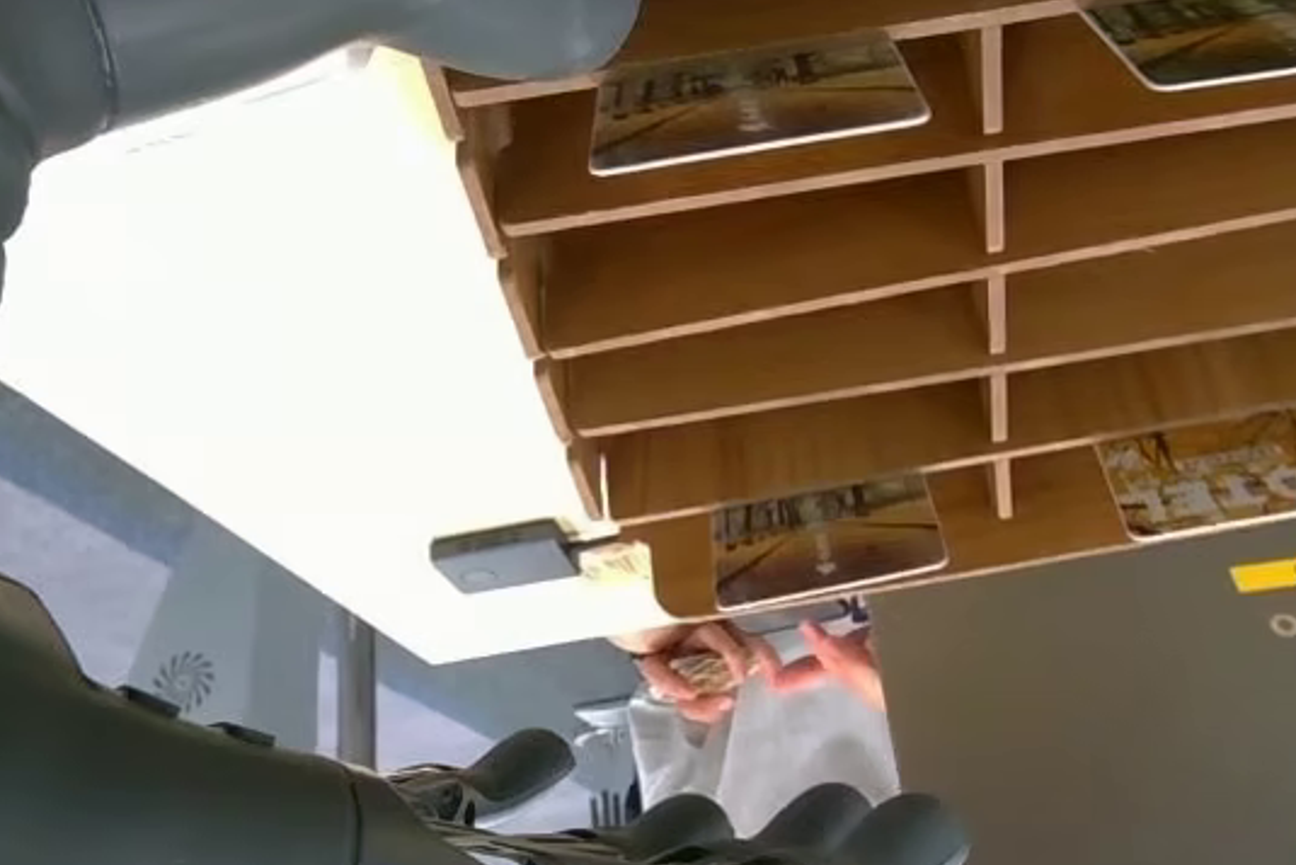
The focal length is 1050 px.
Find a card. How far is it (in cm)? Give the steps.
Pixel: (783, 93)
Edge pixels: (595, 124), (909, 74)
Apparent size = √((909 − 595)² + (124 − 74)²) = 318 px
True size ≈ 5.1 cm
Depth = focal length × true size ÷ apparent size = 1050 × 5.1 ÷ 318 = 16.8 cm
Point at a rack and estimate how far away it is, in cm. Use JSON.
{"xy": [926, 262], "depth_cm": 21.2}
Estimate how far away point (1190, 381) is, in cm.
23.6
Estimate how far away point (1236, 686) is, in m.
0.37
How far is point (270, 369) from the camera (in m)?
0.38
